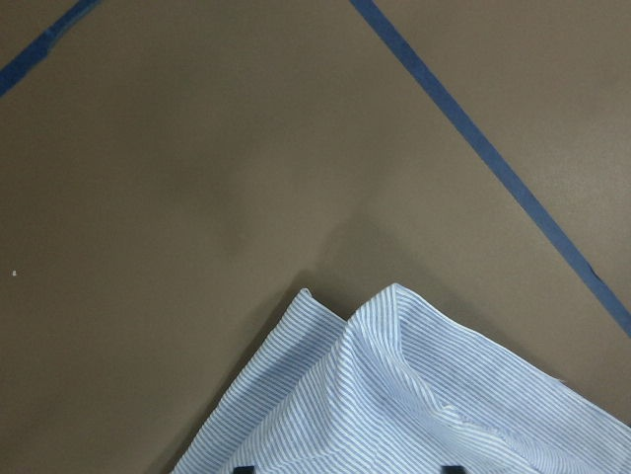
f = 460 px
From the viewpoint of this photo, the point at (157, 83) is 24.0cm away.
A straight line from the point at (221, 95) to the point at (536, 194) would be 19.0cm long.
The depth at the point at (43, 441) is 24.3cm.
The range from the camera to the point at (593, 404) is 28.0cm.
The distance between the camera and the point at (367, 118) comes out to 25.6cm.
